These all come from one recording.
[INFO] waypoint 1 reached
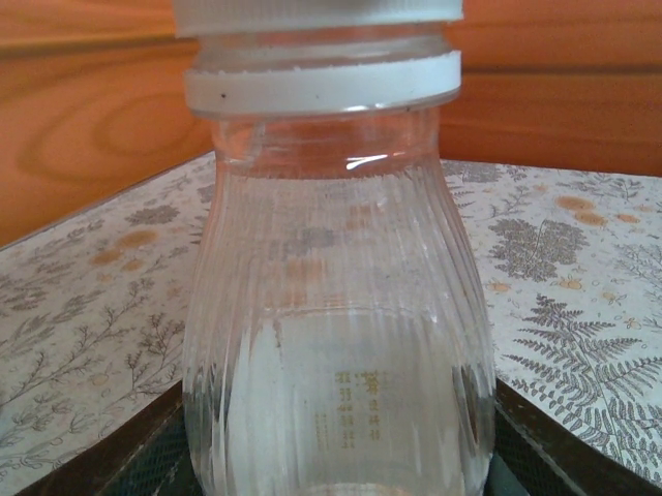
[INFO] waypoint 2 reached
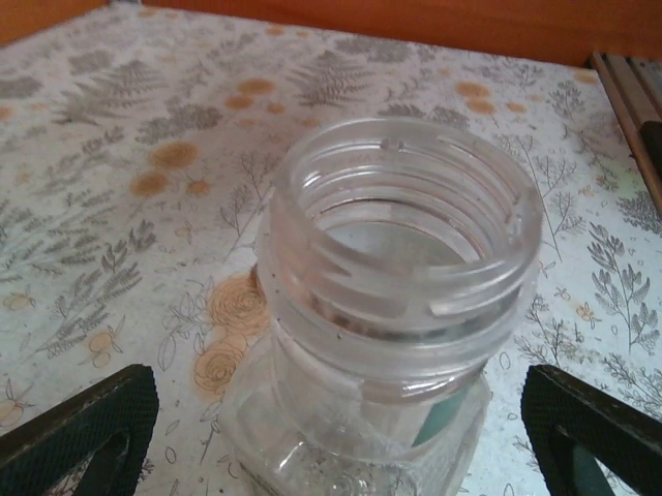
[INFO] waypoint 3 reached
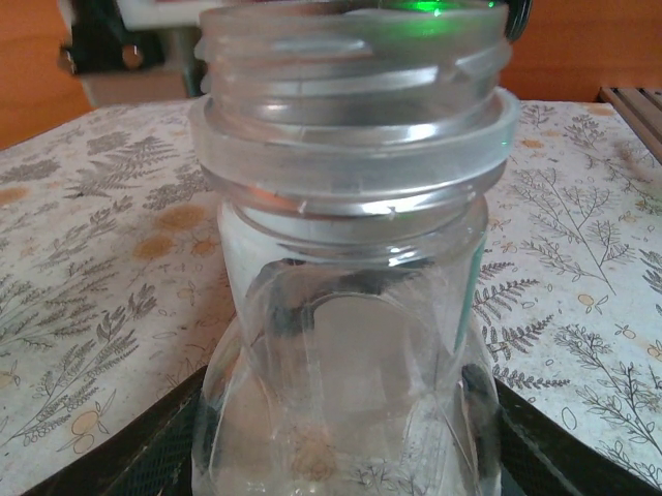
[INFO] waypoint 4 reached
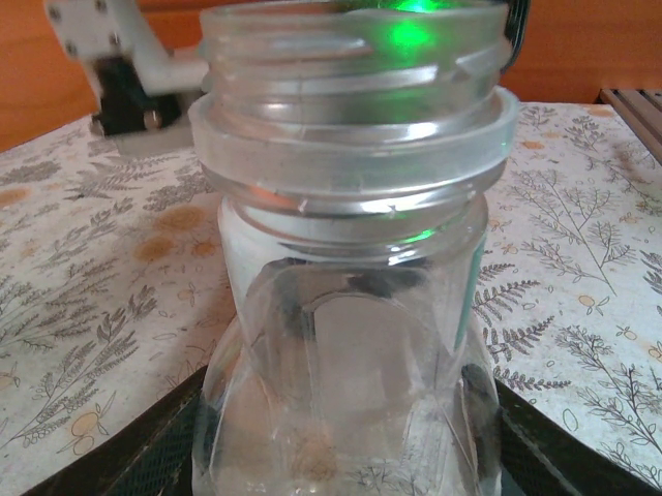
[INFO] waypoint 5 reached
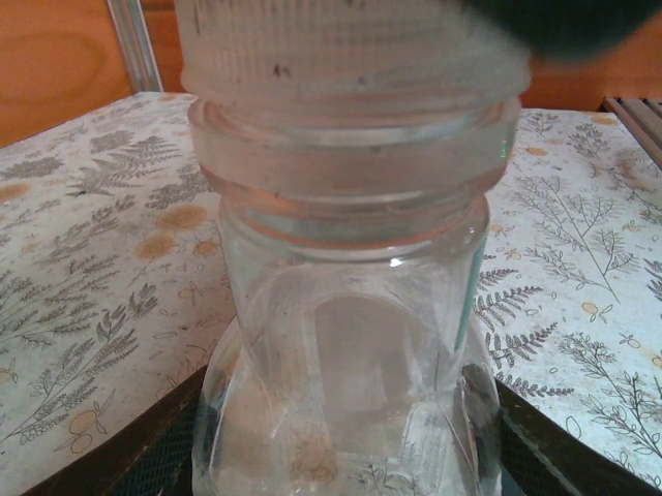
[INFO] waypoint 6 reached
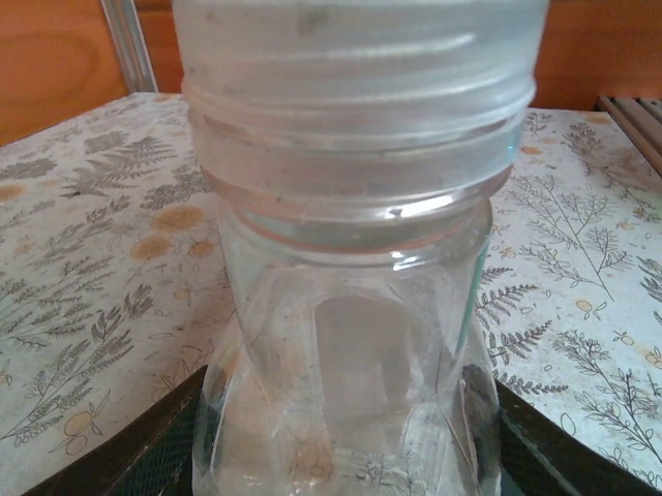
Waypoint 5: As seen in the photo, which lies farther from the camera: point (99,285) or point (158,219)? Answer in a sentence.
It would be point (158,219).
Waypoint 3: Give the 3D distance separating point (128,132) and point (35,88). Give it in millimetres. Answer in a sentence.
They're about 187 mm apart.
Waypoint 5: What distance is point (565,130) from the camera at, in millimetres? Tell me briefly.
452 mm or so.
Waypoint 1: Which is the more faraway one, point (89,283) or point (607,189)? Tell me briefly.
Point (607,189), I'd say.
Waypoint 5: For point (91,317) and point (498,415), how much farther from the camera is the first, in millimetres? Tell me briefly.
Close to 166 mm.
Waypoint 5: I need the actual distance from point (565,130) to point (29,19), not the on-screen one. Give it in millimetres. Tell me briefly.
Straight line: 697 mm.
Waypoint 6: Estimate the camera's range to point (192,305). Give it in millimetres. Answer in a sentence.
The camera is 240 mm from point (192,305).
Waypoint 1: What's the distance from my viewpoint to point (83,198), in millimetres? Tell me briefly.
Roughly 547 mm from the viewpoint.
